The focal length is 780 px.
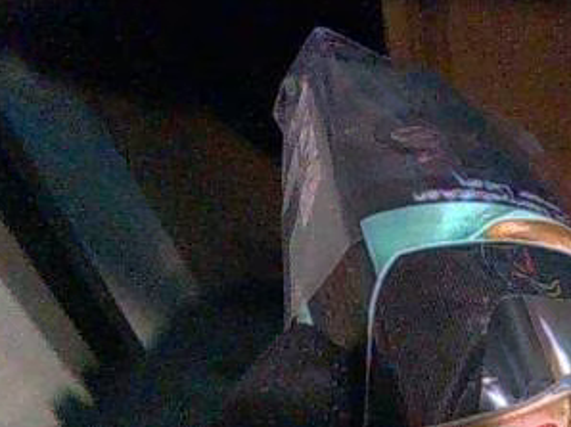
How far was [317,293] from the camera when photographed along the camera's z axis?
0.101 metres

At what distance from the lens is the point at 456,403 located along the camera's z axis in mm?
74

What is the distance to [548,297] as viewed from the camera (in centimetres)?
8.1

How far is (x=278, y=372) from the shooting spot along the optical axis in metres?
0.081

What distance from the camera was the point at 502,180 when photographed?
0.103 metres

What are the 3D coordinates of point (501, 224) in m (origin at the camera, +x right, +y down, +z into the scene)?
(0.026, 0.001, 0.093)

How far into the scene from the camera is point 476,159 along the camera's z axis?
10.8 cm

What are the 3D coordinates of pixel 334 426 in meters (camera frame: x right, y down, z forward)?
(0.005, 0.021, 0.076)

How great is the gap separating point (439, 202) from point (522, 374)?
2.9cm

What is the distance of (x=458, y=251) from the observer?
0.089 metres

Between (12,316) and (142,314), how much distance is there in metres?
0.123

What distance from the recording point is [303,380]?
0.257ft

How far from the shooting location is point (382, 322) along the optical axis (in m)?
0.085

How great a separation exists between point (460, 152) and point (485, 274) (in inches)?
1.16

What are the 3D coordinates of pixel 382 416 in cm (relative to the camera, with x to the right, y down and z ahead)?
(1.0, 2.2, 8.1)

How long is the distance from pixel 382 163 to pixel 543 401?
49mm
